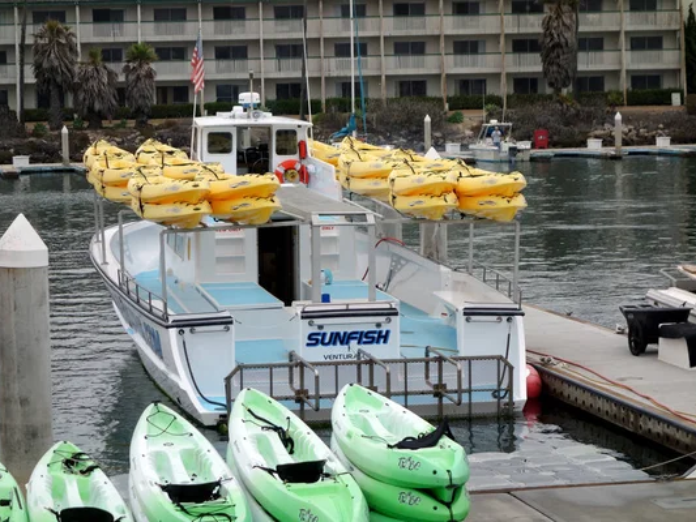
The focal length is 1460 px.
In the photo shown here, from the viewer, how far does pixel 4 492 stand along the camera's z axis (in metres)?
13.2

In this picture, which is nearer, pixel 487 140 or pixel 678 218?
pixel 678 218

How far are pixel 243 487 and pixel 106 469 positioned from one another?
5992 mm

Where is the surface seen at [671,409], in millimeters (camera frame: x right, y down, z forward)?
(4345, 1989, 19620)

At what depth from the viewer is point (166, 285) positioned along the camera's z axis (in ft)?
73.6

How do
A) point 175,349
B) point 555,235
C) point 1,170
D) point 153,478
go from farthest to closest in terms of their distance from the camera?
point 1,170 → point 555,235 → point 175,349 → point 153,478

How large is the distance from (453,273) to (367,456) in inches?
406

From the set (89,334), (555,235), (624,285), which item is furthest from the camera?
(555,235)

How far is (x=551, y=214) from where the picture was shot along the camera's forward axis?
5292cm

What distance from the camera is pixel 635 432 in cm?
2004

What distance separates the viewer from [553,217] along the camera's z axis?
52008 mm

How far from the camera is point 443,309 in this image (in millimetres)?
23891

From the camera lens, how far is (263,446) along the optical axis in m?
14.8

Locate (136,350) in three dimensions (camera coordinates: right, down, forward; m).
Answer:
(-3.90, 1.65, 26.86)

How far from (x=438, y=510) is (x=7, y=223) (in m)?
40.3

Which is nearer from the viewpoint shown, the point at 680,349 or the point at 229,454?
the point at 229,454

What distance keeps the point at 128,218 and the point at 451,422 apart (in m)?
34.9

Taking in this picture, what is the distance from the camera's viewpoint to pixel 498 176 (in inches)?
841

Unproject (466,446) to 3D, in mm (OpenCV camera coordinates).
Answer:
(1622, 2540, 19938)

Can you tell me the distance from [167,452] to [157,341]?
7096mm

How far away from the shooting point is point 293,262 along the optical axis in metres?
23.5

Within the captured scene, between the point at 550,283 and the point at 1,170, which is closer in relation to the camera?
the point at 550,283

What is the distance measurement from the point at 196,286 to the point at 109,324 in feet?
27.4
